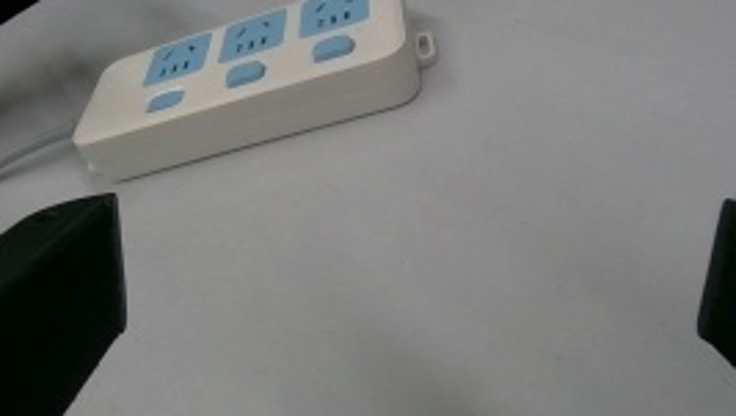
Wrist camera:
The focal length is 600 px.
<question>The surface at <224, 48> and the surface at <230, 376>: distance? Report lengths in inches.</question>
<answer>6.3 in</answer>
<question>For the surface at <191, 384> and the surface at <26, 376>, which is farther from the camera?</question>
<answer>the surface at <191, 384></answer>
<question>Is it the case that the surface at <224, 48> lies farther from the camera than the surface at <640, 411>?</question>
<answer>yes</answer>
<question>How long would a straight line from the surface at <704, 365> to the surface at <640, 411> be? Report lengths in inches.</question>
<answer>0.8 in</answer>
<question>Which is at less depth: the surface at <704, 365> or the surface at <230, 376>?</question>
<answer>the surface at <704, 365></answer>
<question>What's the range from the camera to the surface at <682, 48>? Report lengths in inches.</question>
<answer>9.2 in</answer>
<question>Estimate the distance that separates the surface at <26, 376> and the surface at <682, 48>. Report lengths in inches.</question>
<answer>9.7 in</answer>
